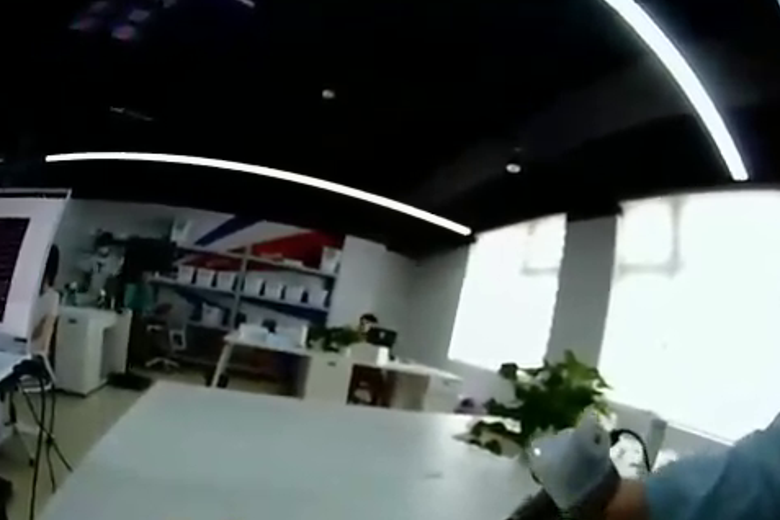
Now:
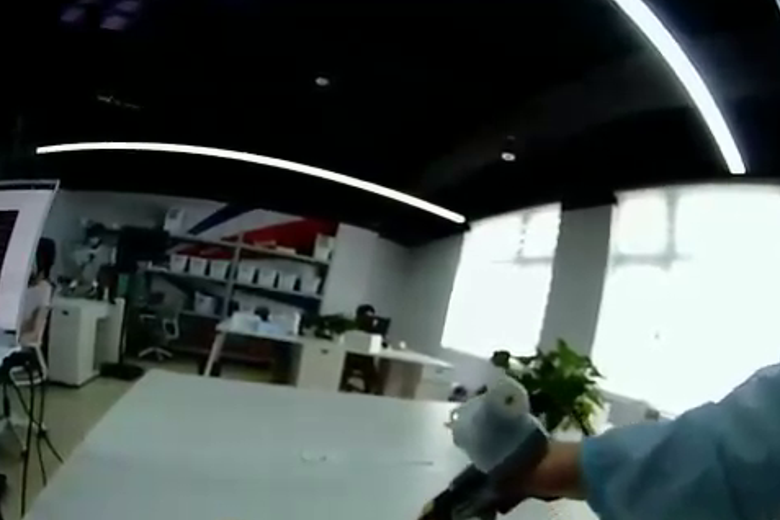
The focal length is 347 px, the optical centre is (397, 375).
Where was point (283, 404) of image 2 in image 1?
[291, 416]
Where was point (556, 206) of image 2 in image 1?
[561, 217]
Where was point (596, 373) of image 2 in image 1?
[603, 384]
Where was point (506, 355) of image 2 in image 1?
[513, 367]
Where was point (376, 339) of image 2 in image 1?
[383, 351]
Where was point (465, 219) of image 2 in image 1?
[471, 231]
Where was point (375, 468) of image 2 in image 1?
[385, 480]
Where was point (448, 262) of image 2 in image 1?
[455, 274]
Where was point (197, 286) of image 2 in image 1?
[204, 298]
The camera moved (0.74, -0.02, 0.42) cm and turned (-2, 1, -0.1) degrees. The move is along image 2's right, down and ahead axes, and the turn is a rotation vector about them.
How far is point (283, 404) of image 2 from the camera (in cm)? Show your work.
Same point in image 1: (291, 416)
Lens distortion: small
With the camera's turn undone = (291, 416) rotated by (2, -1, 0.1) degrees = (285, 404)
Disparity in x = 285 - 283 = 2 px, too small to triangulate
Depth by eye ≈ 97.4 cm
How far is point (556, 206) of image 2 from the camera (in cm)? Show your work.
Same point in image 1: (561, 217)
Lens distortion: too large to triangulate
Depth by eye ≈ 321.6 cm
